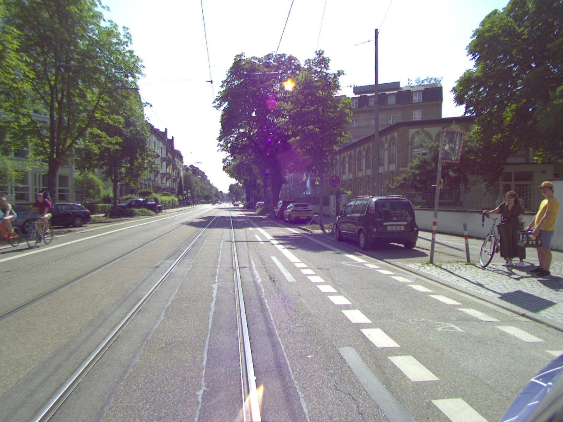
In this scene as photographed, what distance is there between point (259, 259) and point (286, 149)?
23791 mm

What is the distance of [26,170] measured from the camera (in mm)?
30092

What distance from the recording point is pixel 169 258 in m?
8.77

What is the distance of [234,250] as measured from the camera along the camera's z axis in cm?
1067

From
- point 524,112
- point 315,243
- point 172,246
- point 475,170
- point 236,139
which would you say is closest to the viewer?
point 172,246

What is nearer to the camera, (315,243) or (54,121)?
(315,243)

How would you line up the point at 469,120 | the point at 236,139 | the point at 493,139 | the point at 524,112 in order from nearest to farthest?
the point at 524,112
the point at 493,139
the point at 469,120
the point at 236,139

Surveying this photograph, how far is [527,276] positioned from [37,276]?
958 centimetres

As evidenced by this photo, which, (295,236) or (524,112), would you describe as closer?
(295,236)

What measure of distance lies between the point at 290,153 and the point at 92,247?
24617 mm

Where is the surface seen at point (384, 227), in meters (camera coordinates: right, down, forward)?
(3.06, 0.48, 10.59)

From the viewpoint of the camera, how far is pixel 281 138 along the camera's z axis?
35729mm

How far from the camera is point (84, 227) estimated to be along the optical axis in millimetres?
19914

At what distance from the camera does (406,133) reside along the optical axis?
3073 centimetres

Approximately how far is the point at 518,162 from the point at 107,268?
2852cm

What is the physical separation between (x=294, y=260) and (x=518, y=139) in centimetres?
1842

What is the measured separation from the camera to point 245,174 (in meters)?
69.3

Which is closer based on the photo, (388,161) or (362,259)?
(362,259)

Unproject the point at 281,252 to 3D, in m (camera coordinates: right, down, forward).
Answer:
(0.00, 1.14, 9.97)

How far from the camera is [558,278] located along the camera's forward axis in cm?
685

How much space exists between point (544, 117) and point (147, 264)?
58.4 ft

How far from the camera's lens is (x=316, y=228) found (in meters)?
18.4

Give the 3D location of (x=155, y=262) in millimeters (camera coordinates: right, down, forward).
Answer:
(-3049, 1198, 8290)
